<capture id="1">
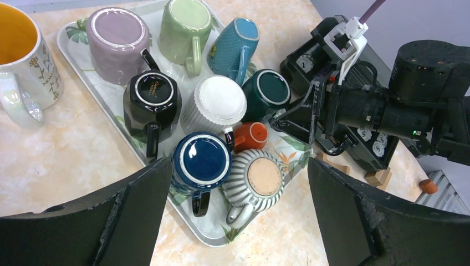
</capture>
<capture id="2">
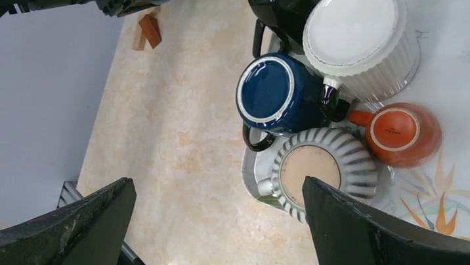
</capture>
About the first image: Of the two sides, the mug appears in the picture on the left.
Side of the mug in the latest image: right.
